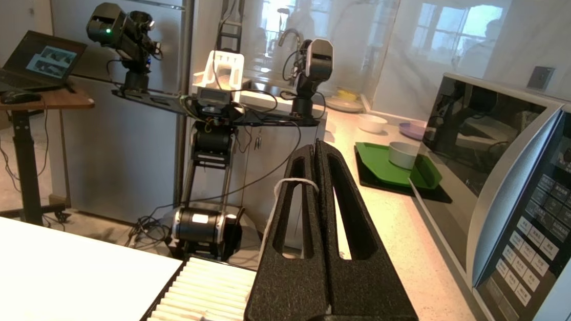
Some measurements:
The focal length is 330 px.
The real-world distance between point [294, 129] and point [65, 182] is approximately 4.1 feet.
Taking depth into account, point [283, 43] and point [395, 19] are 2.2 feet apart.
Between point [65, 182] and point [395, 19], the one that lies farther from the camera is point [65, 182].
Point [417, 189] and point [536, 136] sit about 1.2 feet from each other.
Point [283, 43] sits 5.9 feet from the camera.
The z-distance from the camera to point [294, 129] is 4.6 feet.
